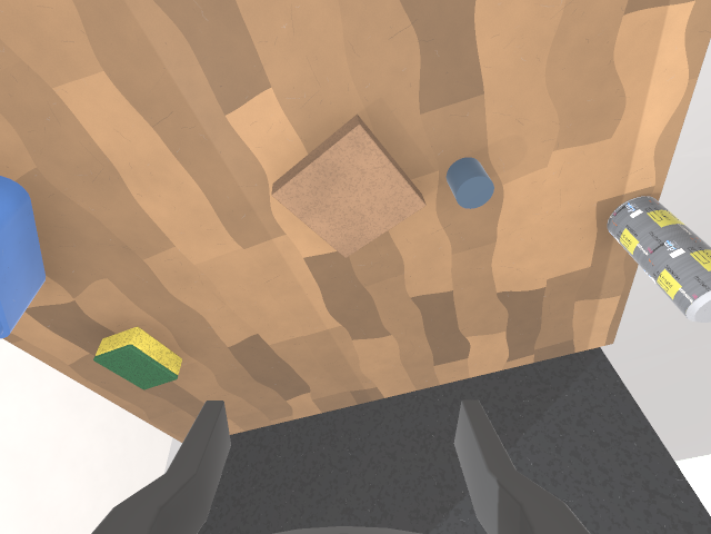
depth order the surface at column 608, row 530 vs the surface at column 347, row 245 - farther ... surface at column 608, row 530
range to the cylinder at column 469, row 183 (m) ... 0.338
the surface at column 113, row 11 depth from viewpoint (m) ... 0.256
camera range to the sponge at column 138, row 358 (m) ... 0.472
